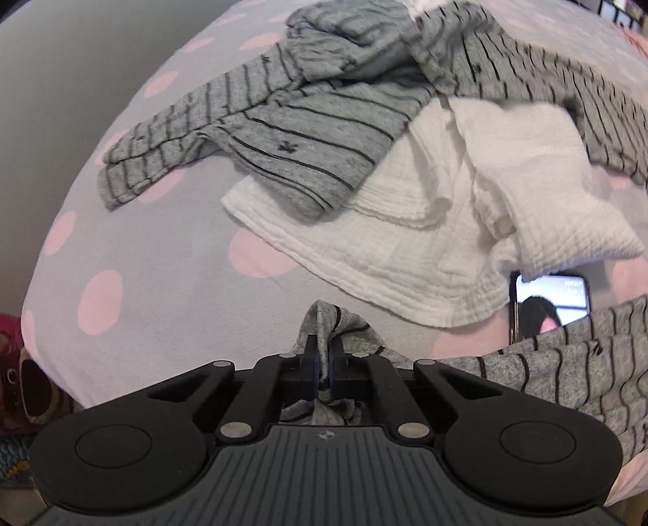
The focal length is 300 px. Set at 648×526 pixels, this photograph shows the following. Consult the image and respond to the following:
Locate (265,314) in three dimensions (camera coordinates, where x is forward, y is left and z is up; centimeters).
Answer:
(20.3, 4.3, -3.0)

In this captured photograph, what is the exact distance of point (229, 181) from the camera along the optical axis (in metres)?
0.255

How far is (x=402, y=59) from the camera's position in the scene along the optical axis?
216mm

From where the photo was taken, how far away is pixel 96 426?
0.048 metres

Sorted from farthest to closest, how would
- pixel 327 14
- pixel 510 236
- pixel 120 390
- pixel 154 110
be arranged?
1. pixel 154 110
2. pixel 327 14
3. pixel 120 390
4. pixel 510 236

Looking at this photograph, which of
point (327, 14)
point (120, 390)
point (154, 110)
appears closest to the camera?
point (120, 390)

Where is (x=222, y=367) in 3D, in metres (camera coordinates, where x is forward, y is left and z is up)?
(0.090, 0.034, -0.031)

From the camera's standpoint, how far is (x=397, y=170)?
0.693ft

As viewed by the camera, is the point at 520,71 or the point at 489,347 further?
the point at 520,71

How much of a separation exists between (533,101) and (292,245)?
0.875ft

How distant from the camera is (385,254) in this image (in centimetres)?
19.7

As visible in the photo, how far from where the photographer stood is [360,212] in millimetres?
218

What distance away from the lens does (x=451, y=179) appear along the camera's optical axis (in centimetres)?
19.6

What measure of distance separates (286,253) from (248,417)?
0.523ft

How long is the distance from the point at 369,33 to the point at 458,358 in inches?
13.31

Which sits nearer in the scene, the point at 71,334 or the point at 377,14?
the point at 71,334

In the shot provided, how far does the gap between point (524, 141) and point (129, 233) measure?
1.221ft

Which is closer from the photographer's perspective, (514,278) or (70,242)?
(514,278)

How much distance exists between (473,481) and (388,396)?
0.119 ft

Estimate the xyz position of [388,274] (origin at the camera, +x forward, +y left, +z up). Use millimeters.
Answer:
(191, -39, -2)

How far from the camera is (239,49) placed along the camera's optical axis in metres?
0.386

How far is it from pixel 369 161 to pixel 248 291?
128 millimetres

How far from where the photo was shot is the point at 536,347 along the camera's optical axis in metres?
0.154
